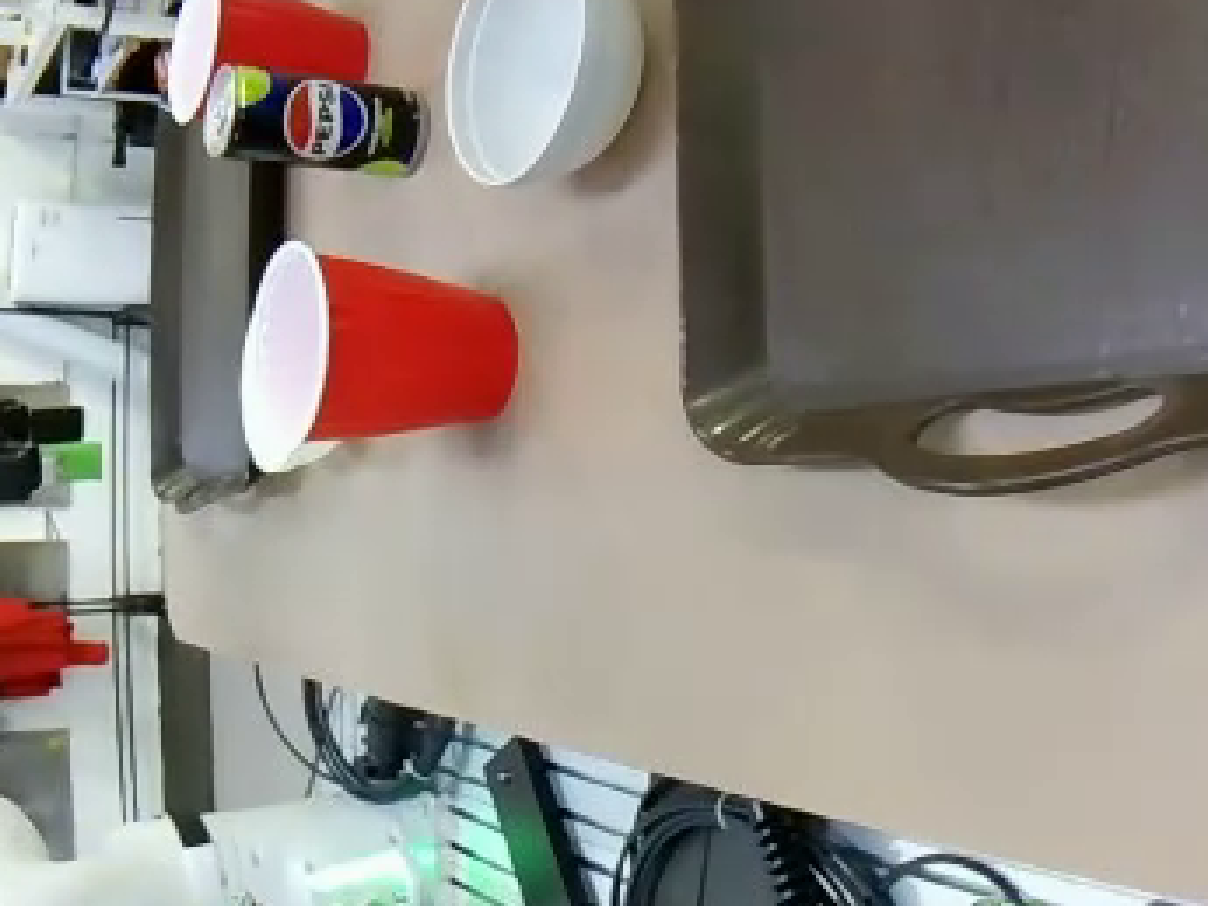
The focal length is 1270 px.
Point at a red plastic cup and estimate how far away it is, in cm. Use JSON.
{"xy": [358, 348], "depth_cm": 54.4}
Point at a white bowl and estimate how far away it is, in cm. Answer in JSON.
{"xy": [516, 85], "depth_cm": 55.7}
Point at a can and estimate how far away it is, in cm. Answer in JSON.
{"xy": [267, 117], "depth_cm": 62.5}
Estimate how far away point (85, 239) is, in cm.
359.2
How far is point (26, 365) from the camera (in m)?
3.71
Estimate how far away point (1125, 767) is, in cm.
33.2
